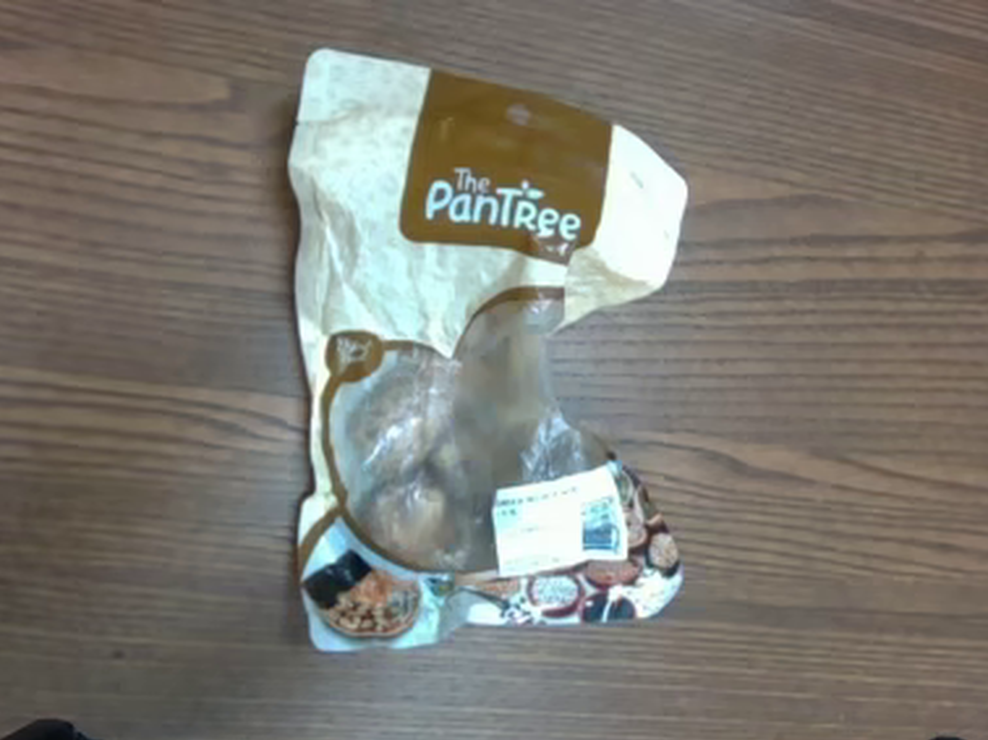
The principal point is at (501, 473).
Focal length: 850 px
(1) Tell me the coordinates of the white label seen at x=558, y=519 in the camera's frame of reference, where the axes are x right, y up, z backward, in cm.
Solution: [2.1, -1.7, -30.6]
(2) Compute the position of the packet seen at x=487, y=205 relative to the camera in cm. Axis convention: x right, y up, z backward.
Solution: [-0.4, 9.1, -28.9]
